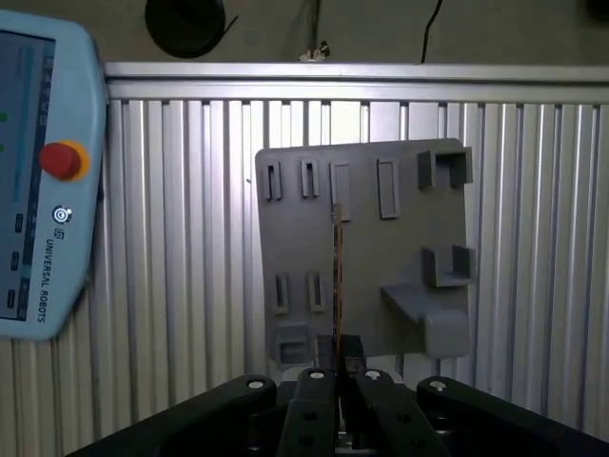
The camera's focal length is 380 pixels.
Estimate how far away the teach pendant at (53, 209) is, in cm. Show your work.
Physical size ≈ 28.6 cm
Edge pixels: (53, 19), (53, 335)
Apparent size = 335 - 19 = 316 px
Distance = focal length · physical size / apparent size = 380 · 28.6 / 316 = 34.4 cm
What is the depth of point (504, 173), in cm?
38.2
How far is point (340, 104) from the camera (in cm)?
37.3
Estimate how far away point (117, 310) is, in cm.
38.0
